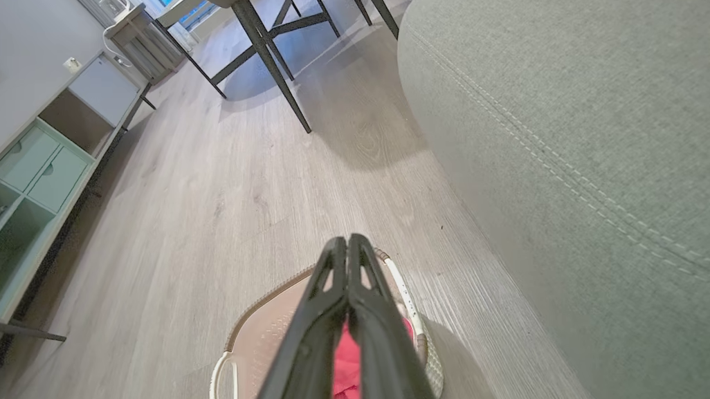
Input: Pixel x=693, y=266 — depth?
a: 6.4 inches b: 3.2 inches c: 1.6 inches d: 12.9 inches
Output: a: 6.4 inches
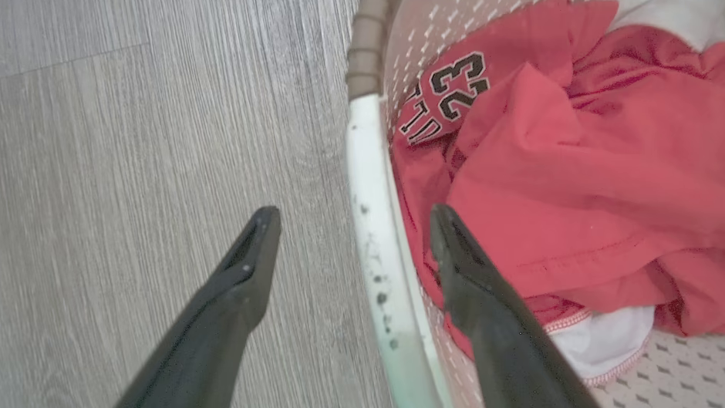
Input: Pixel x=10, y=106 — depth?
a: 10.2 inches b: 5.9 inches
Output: a: 10.2 inches
